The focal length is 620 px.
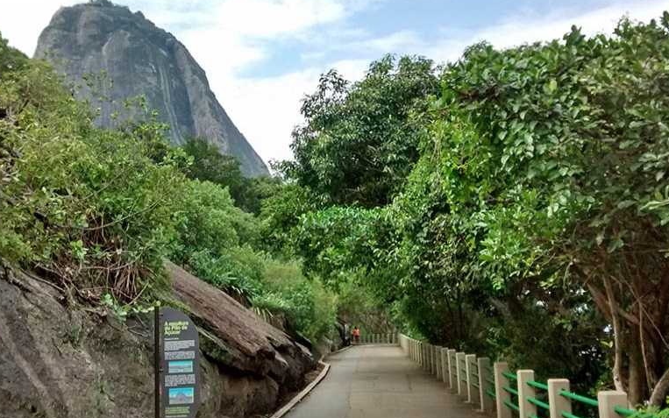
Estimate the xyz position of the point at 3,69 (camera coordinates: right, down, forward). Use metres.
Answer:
(-6.82, -2.87, 12.74)

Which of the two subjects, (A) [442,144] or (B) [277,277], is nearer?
(A) [442,144]

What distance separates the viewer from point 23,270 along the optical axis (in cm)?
672

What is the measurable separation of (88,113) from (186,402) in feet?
18.1

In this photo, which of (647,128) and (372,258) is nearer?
(647,128)

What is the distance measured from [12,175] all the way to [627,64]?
637cm

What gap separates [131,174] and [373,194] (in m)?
9.31

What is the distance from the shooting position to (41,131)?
23.5ft

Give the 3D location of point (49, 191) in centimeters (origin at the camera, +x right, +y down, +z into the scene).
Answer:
(-322, -20, 699)

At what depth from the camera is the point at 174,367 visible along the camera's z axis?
6.56 metres

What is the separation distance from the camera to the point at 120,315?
7069mm

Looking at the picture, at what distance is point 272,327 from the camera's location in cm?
1700

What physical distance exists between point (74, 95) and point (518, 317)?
1033 cm

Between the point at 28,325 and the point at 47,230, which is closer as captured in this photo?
the point at 28,325

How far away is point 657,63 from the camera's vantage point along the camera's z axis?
5020 mm

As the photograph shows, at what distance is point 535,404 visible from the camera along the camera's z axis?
8902mm

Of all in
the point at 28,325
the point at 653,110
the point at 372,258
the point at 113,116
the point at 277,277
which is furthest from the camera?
the point at 277,277

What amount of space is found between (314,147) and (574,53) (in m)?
11.6

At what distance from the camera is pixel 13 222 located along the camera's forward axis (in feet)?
20.6

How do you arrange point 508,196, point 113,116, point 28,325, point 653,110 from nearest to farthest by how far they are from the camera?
point 653,110
point 28,325
point 508,196
point 113,116

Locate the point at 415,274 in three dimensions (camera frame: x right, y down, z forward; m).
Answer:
(1.65, 1.35, 12.63)

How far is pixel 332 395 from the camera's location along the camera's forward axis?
15.9 m

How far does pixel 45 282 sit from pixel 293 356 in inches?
440
